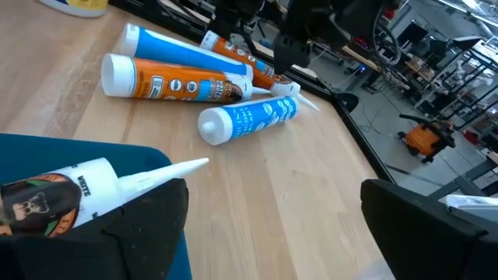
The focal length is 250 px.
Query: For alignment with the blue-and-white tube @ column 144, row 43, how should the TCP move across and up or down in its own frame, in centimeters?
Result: Left: 16.1 centimeters, up: 6.0 centimeters
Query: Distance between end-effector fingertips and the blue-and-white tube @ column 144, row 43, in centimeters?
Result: 33.3 centimeters
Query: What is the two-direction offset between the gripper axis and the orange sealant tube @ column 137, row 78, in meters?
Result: Left: 0.143 meters, up: 0.022 meters
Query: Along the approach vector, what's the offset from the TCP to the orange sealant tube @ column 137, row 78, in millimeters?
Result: 204 millimeters
